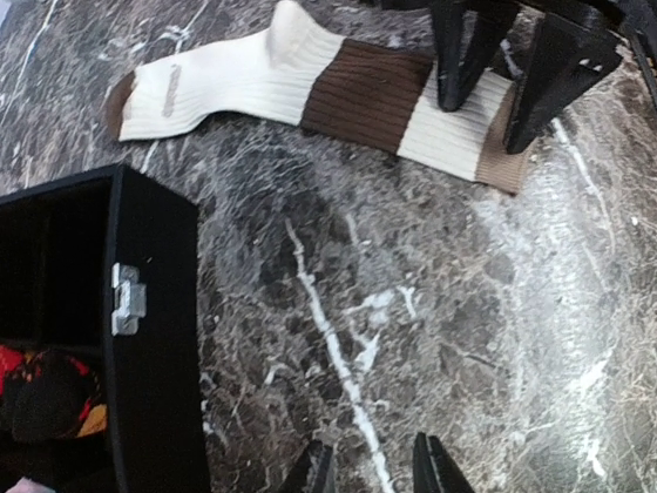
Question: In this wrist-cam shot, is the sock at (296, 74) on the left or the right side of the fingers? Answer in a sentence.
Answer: To bring the tool in line with the sock at (296, 74), nudge it left.

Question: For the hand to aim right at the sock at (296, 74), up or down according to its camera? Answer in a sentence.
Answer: In the camera picture, the jaws need to travel toward the sock at (296, 74) by going up.

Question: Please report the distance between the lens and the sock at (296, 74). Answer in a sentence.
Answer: From the viewpoint of this photo, the sock at (296, 74) is 24.2 cm away.

